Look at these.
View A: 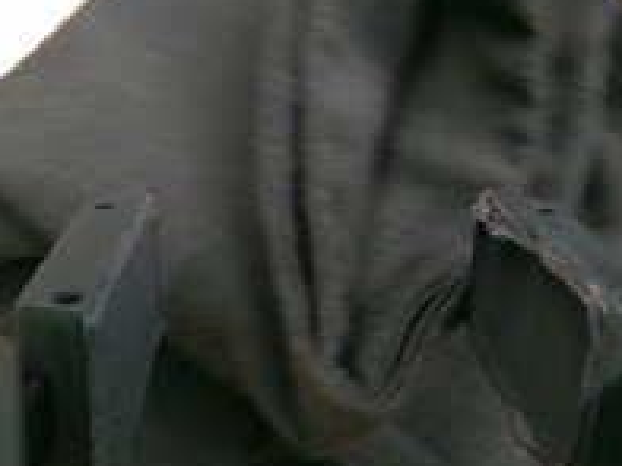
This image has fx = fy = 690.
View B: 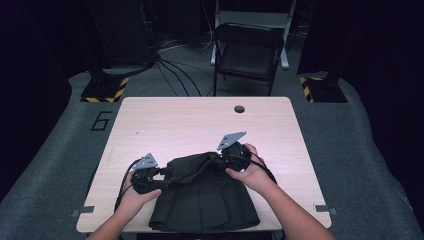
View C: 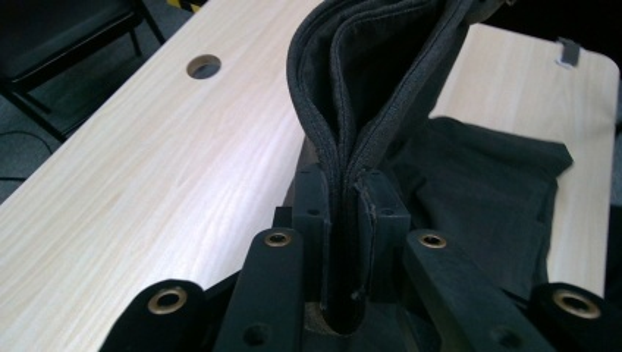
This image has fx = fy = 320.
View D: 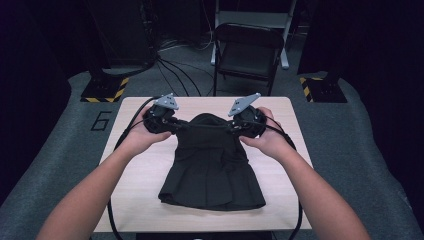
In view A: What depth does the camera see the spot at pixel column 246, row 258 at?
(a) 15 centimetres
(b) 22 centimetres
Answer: (a)
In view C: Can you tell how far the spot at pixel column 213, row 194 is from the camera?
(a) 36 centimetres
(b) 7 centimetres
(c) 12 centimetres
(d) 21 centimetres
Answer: (a)
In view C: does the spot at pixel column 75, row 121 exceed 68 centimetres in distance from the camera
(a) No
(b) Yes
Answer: (b)
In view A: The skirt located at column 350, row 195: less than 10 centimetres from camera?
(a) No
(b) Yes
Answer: (a)
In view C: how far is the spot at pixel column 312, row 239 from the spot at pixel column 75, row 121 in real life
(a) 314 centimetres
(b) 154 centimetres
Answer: (b)
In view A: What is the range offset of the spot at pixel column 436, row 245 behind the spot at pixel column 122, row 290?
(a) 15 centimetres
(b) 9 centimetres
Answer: (b)
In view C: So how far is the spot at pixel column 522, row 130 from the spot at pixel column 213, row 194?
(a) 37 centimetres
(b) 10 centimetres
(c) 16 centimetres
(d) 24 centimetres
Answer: (a)
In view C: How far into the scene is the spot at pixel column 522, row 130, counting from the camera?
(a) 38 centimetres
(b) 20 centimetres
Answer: (a)
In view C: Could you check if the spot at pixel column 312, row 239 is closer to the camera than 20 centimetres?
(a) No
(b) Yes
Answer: (b)
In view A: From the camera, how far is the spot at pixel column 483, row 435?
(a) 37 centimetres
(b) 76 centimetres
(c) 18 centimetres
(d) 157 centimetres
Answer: (c)
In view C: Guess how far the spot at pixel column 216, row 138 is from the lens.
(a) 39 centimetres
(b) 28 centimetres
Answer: (a)
